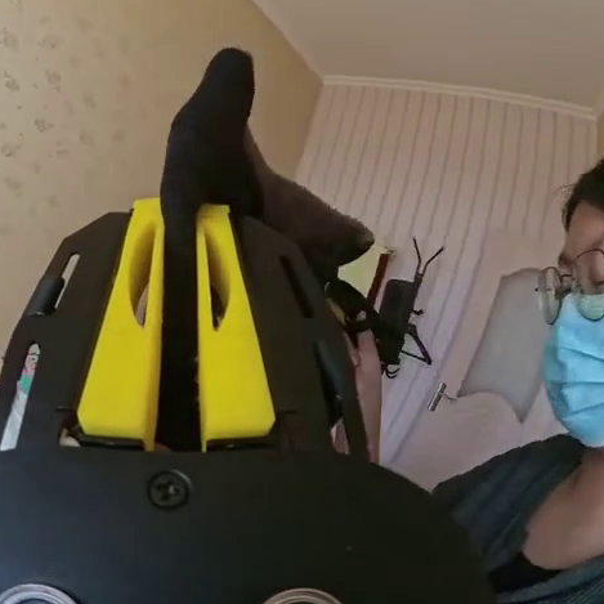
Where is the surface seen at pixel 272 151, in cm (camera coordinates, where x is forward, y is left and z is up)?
(256.8, 19.0, 111.9)

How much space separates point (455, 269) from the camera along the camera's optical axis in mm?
2613

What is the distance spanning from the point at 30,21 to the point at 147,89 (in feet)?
2.255

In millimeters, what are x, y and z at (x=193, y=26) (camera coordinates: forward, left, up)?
(1497, 506, 1468)

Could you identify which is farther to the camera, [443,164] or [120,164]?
[443,164]

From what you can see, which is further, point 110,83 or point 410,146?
point 410,146

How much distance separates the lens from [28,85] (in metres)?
0.940

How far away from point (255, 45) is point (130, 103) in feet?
3.547

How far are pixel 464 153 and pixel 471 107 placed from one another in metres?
0.406

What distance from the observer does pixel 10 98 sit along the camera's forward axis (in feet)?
2.970

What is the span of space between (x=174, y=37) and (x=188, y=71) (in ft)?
0.688

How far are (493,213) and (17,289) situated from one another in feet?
9.980

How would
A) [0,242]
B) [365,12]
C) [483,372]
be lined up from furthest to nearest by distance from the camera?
[483,372], [365,12], [0,242]

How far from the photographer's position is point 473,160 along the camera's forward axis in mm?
2580

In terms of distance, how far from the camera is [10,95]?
2.947ft

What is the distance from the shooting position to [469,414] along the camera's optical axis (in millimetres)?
2554

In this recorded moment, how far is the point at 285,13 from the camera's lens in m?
1.943

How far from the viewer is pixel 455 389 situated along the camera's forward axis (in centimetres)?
258.1

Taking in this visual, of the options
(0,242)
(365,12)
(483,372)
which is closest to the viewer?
(0,242)

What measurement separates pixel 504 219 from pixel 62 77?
291.7cm

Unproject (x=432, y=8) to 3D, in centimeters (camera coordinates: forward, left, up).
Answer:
(170.9, -94.5, 165.6)

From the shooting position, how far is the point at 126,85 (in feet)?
4.368
